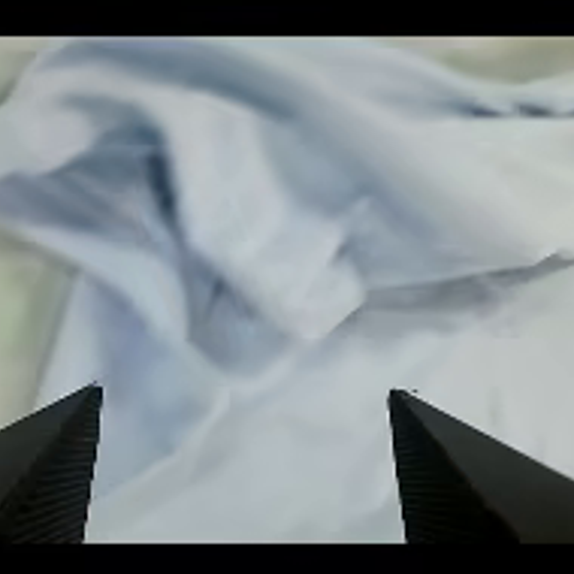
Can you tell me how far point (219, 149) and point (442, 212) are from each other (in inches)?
5.36

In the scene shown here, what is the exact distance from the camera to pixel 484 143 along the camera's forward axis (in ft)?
1.320

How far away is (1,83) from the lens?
0.267 meters

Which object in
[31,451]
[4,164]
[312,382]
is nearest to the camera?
[31,451]

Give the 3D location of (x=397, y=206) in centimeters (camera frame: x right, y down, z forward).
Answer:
(5.6, -4.1, 37.6)

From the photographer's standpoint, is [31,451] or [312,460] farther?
[312,460]

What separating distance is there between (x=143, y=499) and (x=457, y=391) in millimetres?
191

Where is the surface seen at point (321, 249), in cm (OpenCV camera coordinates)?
(1.7, -1.8, 35.5)

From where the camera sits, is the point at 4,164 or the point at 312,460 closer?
the point at 4,164

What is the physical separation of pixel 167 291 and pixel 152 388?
4.3 centimetres

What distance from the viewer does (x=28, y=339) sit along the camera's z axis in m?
0.285

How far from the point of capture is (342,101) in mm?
350

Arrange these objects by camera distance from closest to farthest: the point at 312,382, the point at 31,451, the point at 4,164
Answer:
the point at 31,451 < the point at 4,164 < the point at 312,382

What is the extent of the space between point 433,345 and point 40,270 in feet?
0.711

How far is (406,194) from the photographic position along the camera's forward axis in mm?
378

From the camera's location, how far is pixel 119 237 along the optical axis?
0.300 meters

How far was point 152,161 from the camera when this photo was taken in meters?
0.304

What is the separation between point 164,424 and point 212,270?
0.072m

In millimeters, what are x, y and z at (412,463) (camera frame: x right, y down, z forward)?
(19, 27, 111)

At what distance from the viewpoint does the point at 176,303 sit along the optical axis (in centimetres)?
31.8

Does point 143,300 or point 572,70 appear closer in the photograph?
point 143,300

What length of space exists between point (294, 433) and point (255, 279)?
0.269 feet

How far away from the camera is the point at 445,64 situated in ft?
1.252
